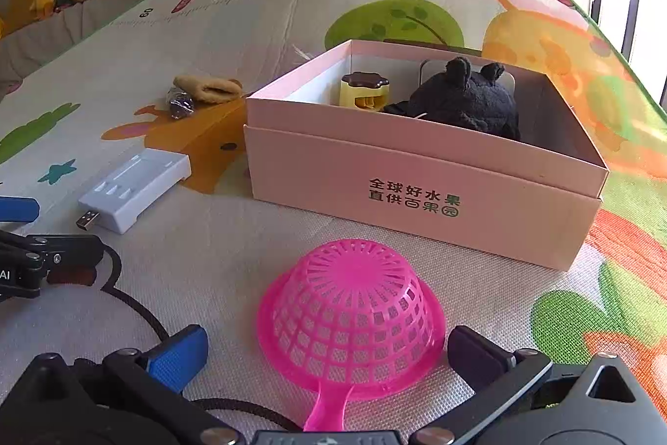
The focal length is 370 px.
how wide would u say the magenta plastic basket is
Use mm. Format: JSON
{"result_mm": 62}
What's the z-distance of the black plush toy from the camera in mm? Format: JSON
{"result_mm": 224}
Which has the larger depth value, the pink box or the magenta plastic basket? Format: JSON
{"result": "pink box"}
